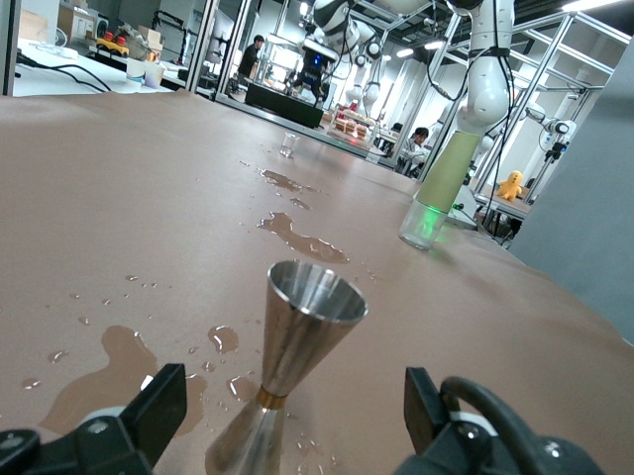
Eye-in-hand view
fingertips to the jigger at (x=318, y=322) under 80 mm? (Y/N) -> Y
